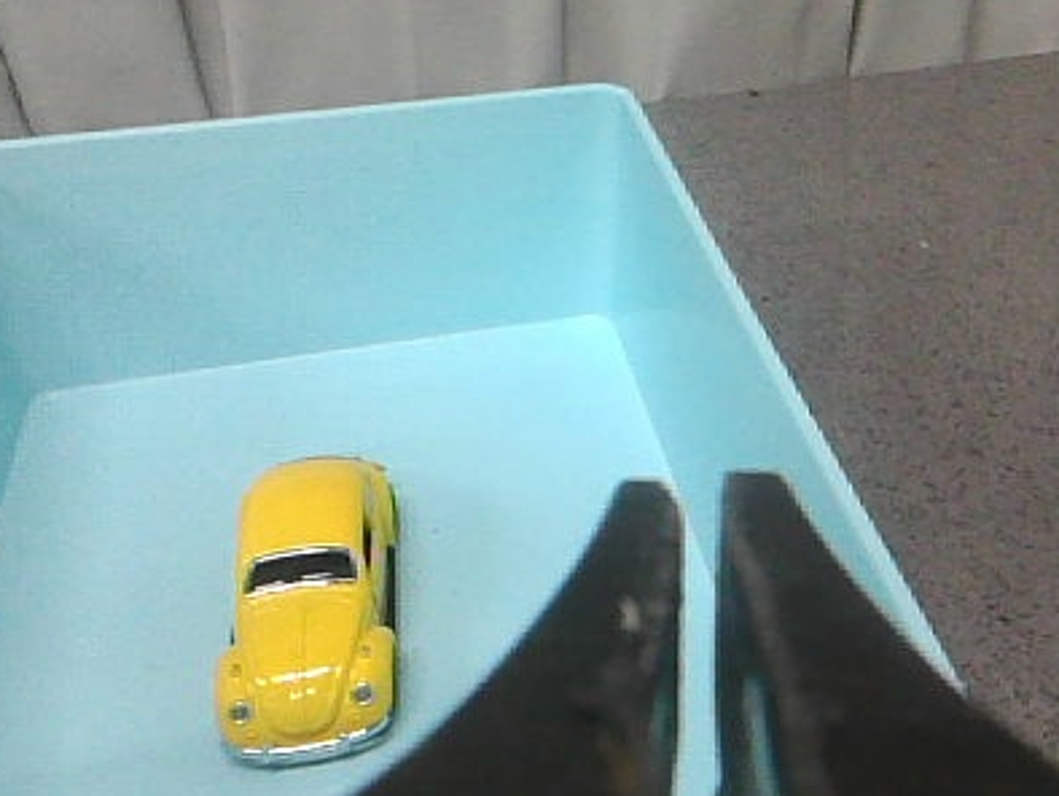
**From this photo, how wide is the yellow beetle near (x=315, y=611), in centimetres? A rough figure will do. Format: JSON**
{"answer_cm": 4}

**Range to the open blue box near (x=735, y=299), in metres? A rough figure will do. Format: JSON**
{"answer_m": 0.37}

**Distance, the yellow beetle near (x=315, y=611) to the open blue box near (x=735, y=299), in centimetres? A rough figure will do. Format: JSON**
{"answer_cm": 14}

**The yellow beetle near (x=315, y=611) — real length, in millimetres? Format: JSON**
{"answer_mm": 85}

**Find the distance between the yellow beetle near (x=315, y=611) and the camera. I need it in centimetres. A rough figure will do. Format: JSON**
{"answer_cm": 37}

